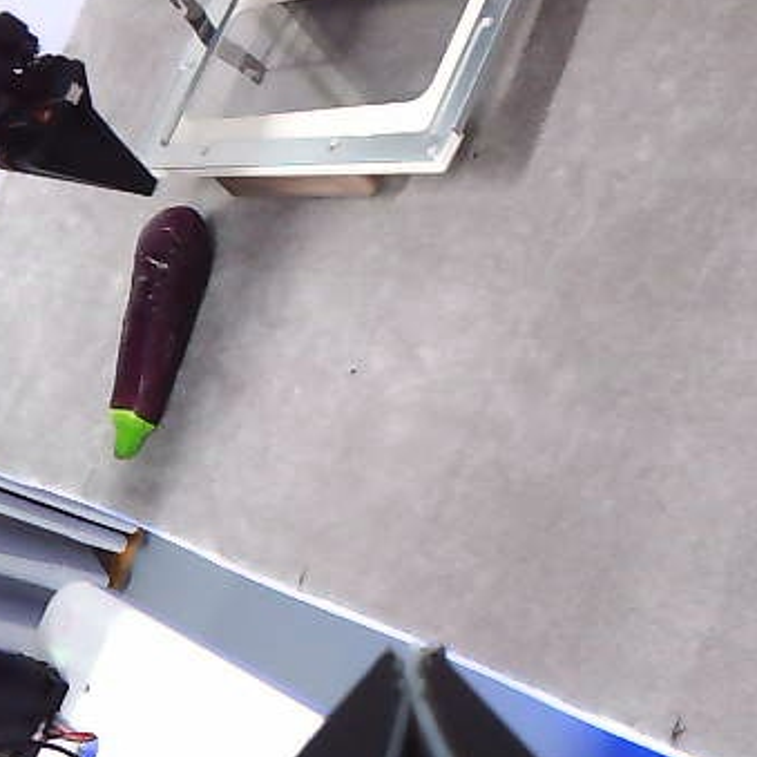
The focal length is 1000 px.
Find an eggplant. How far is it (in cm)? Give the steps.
Pixel: (150, 329)
Edges: (141, 446), (182, 206)
Size in pixels = sqrt((182 - 141)^2 + (446 - 206)^2) = 243 px
Physical size: about 16.2 cm
Depth = focal length * physical size / size in pixels = 1000 * 16.2 / 243 = 66.7 cm
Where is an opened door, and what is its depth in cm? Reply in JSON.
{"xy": [358, 70], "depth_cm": 65.1}
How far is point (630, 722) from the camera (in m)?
0.397
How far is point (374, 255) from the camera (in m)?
0.581
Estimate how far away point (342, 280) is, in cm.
59.1
